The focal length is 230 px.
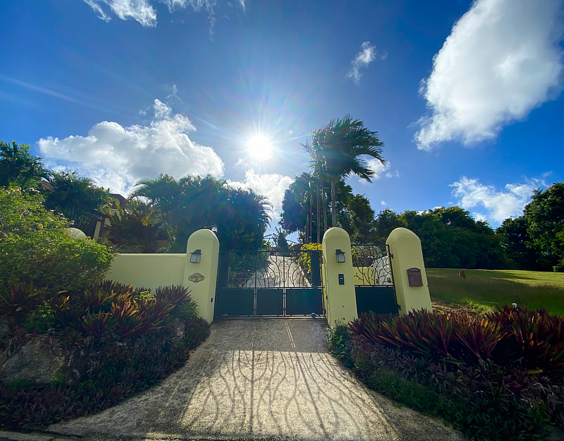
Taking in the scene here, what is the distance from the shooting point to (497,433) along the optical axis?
2619 millimetres

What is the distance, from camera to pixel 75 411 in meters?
2.88

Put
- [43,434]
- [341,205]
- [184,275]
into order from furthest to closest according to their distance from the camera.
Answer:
[341,205], [184,275], [43,434]

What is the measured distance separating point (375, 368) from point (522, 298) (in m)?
8.02

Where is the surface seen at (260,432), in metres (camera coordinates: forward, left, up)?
(2.66, 0.25, -2.50)

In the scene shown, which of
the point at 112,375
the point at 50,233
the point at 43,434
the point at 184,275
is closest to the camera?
the point at 43,434

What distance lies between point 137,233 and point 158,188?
542 centimetres

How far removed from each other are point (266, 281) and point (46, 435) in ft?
18.6

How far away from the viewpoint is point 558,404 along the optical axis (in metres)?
2.81

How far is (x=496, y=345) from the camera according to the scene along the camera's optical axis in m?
3.45

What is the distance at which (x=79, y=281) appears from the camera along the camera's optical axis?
4.67 meters

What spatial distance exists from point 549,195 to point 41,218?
32685mm

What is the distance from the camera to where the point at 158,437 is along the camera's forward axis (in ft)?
8.41

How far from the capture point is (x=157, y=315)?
442 cm

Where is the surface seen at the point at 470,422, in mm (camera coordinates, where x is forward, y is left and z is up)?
(2736, -2286, -2450)

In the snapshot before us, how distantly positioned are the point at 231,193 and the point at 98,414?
1272 centimetres

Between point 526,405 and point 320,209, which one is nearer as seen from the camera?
point 526,405

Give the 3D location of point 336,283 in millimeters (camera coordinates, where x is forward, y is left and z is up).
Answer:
(5809, -1405, -1633)

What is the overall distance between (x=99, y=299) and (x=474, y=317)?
720 centimetres

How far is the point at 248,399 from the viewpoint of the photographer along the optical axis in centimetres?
326

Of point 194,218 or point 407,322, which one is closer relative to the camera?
point 407,322

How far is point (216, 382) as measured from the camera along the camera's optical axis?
12.0 feet
